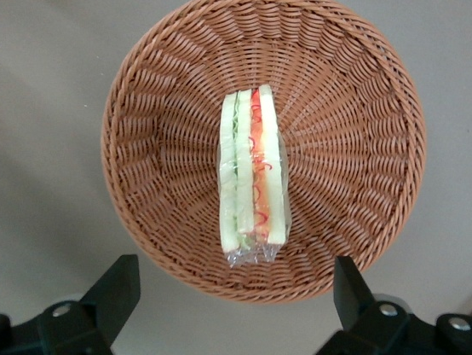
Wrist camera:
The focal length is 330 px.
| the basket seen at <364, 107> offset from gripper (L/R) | Right: 11.3 centimetres |
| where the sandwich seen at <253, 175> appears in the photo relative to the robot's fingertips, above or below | Above |
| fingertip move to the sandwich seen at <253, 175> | Right: 0.5 centimetres, up: 2.1 centimetres and forward: 9.6 centimetres |
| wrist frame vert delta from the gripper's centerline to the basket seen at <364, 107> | Up: 7.0 centimetres |
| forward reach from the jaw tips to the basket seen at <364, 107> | 18.0 centimetres |
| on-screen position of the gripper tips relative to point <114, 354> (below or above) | Above |
